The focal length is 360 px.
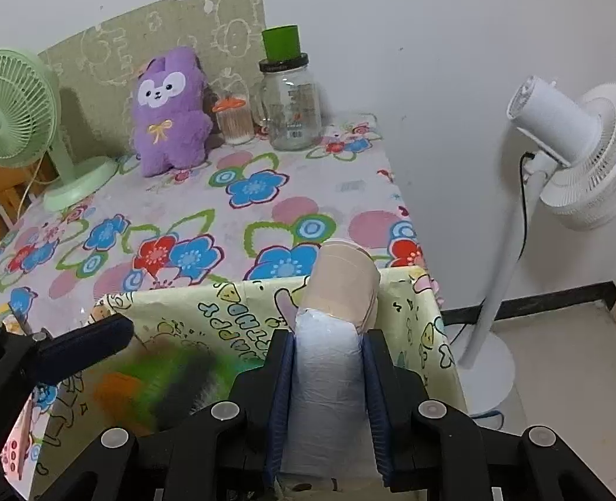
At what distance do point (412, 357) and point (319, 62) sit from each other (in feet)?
1.82

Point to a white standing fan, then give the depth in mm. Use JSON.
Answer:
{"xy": [565, 151], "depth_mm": 470}

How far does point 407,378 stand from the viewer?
3.67 inches

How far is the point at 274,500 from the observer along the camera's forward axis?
15.5cm

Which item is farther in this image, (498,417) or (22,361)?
(498,417)

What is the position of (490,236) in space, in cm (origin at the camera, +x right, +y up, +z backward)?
(44.8, 3.5, -81.1)

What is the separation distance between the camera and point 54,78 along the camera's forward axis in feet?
1.37

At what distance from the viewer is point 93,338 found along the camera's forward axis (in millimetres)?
136

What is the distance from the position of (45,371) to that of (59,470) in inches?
2.49

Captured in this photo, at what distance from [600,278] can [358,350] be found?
4.170 feet

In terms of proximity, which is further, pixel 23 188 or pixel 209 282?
pixel 23 188

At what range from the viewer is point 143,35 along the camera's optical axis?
52.9 centimetres

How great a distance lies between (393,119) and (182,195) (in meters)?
0.41

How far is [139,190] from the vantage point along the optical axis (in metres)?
0.53

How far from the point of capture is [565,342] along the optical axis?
0.95 metres

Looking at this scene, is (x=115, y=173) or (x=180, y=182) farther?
(x=115, y=173)

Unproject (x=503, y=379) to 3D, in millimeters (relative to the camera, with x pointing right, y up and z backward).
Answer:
(542, -362, -862)

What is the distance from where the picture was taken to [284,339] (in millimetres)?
112
